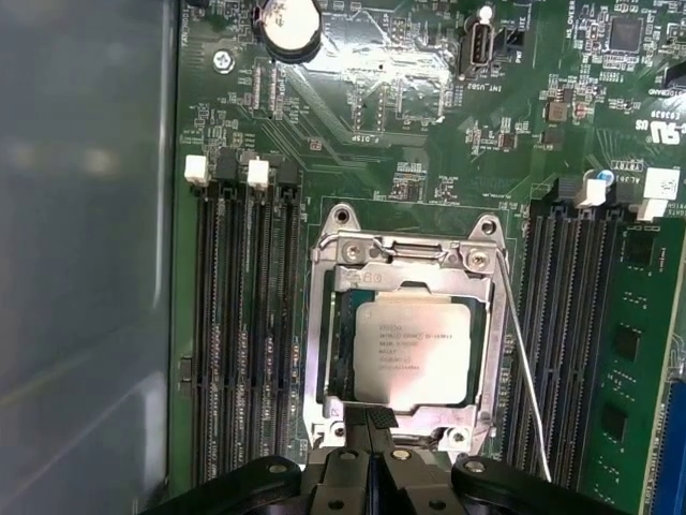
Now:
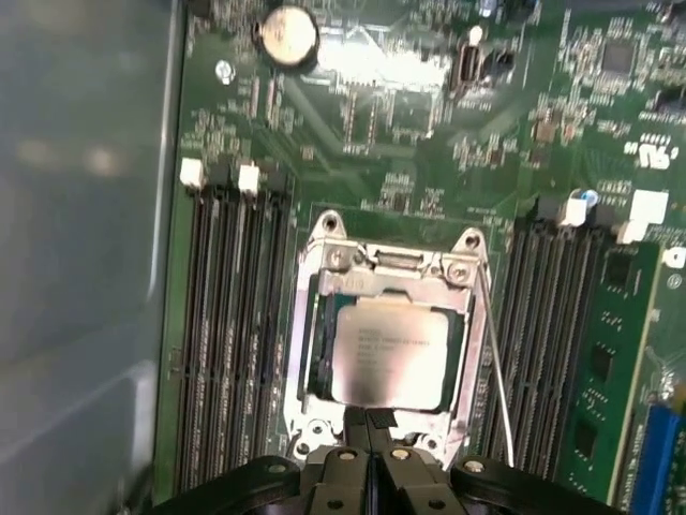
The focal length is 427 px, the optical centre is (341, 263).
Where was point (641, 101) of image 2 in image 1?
[650, 77]
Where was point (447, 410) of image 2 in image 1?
[473, 402]
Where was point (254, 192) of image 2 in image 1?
[264, 187]
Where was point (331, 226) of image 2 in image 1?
[344, 220]
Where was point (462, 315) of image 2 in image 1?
[483, 304]
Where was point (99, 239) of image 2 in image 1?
[104, 245]
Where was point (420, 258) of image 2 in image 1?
[438, 247]
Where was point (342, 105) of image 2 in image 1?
[349, 93]
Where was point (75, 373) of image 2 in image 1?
[87, 392]
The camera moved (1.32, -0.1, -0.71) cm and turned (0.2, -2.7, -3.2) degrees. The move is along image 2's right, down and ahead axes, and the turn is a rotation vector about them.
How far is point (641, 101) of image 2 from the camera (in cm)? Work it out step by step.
In image 1: (650, 77)
Lens distortion: small
With the camera's turn undone = (650, 77) rotated by (-0.2, 2.7, 3.2) degrees = (692, 91)
Parallax in x = 692 - 641 = 51 px
Pixels from centre = 692 - 341 = 351 px
Depth = (focal length * move right - pixels from centre * move ahead) / parallax = (427 * 1.32 - 351 * (-0.71)) / 51 = (563.64 - (-249.21)) / 51 = 812.85 / 51 = 15.9 cm
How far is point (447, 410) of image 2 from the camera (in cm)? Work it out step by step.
In image 1: (473, 402)
Lens distortion: small
With the camera's turn undone = (473, 402) rotated by (-0.2, 2.7, 3.2) degrees = (487, 414)
Parallax in x = 487 - 447 = 40 px
Pixels from centre = 487 - 341 = 146 px
Depth = (focal length * move right - pixels from centre * move ahead) / parallax = (427 * 1.32 - 146 * (-0.71)) / 40 = (563.64 - (-103.66)) / 40 = 667.3 / 40 = 16.7 cm
